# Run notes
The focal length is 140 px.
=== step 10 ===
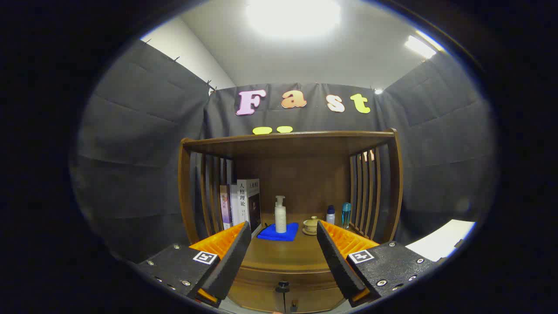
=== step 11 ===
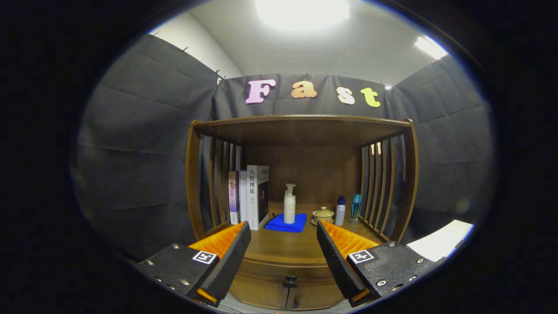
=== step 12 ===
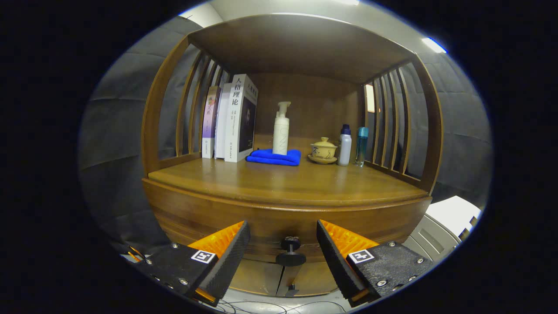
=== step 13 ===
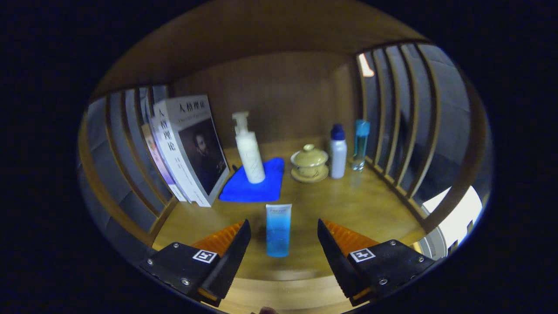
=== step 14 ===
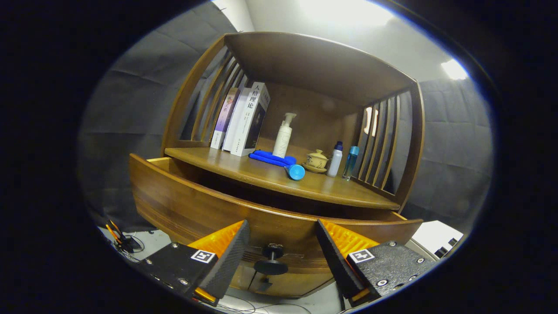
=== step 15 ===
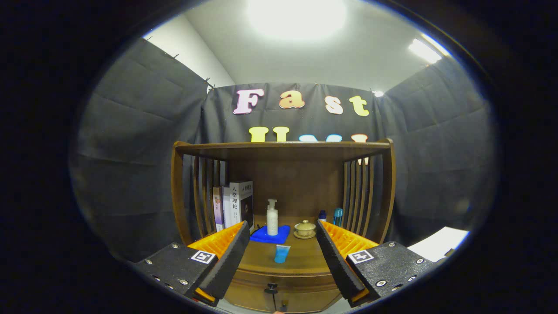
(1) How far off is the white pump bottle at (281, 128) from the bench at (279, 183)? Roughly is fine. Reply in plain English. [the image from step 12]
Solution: About 22 centimeters, straight-line.
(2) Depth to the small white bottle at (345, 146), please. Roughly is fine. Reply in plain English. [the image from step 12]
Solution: Roughly 39 centimeters.
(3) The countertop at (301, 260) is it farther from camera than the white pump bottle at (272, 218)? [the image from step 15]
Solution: No
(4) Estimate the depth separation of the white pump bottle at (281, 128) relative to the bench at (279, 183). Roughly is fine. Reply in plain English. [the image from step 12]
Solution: Roughly 17 centimeters farther from the camera.
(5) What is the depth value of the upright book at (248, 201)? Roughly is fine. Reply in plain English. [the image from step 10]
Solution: Close to 47 centimeters.
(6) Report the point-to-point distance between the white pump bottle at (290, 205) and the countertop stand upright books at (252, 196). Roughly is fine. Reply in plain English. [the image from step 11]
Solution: Best guess: 15 centimeters.
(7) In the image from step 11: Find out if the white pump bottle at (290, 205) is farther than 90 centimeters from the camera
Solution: No
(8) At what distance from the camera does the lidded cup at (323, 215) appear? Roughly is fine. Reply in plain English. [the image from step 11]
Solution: Depth: 47 centimeters.
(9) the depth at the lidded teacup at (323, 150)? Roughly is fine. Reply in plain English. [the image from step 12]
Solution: Approximately 39 centimeters.
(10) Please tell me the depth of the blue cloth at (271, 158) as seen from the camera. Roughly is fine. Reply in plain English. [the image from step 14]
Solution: Maybe 42 centimeters.
